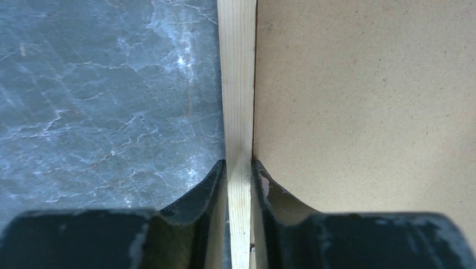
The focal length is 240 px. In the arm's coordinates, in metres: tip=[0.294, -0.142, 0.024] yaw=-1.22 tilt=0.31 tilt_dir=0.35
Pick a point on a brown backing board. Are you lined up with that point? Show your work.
Brown backing board: pixel (365, 112)
Going straight down, the gripper lands at: (238, 160)
Error right in the image ≈ 0.074 m
Error up in the image ≈ 0.031 m
Image right, in the arm's axes = (cos(yaw), sin(yaw)) = (cos(-1.22), sin(-1.22)) = (0.344, -0.939)
Image up, in the arm's axes = (-sin(yaw), cos(yaw)) = (0.939, 0.344)
Move = error right × image right + error up × image up = 0.074 × (0.344, -0.939) + 0.031 × (0.939, 0.344) = (0.055, -0.059) m
Target = tip + move = (0.294, -0.142) + (0.055, -0.059) = (0.349, -0.201) m
Distance to move = √(0.055² + (-0.059)²) = 0.081 m
Lined up (within 0.02 m)? 0.081 ≥ 0.02, so no
